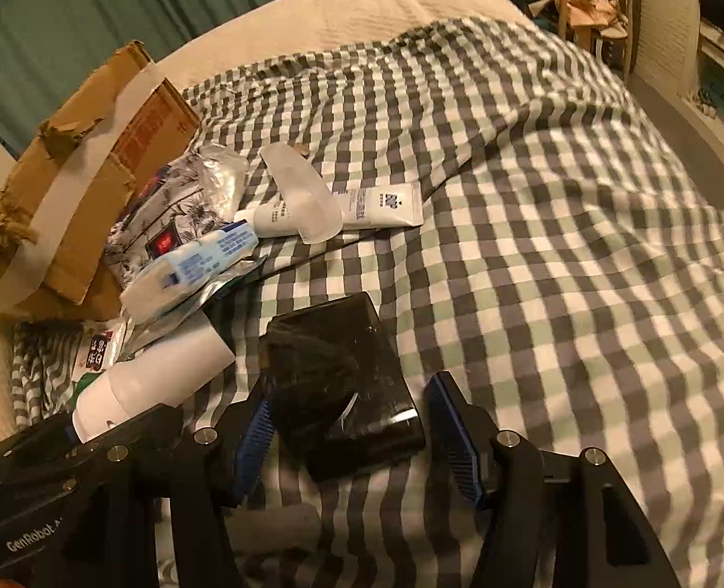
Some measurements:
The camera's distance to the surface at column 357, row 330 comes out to 12.1 cm.
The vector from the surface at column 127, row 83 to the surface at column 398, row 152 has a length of 25.8 cm.
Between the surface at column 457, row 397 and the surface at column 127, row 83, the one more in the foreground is the surface at column 457, row 397.
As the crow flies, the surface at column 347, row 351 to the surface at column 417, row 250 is 6.3 cm.
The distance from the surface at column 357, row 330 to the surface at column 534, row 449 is 7.7 cm.
